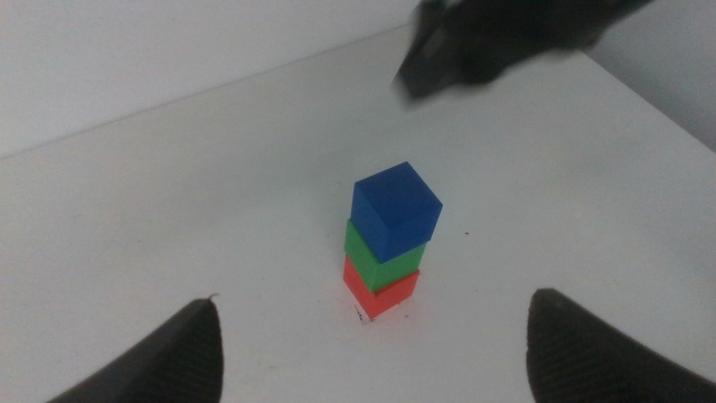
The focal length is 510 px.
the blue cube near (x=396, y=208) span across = 0.066 m
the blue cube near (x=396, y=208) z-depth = 0.378 m
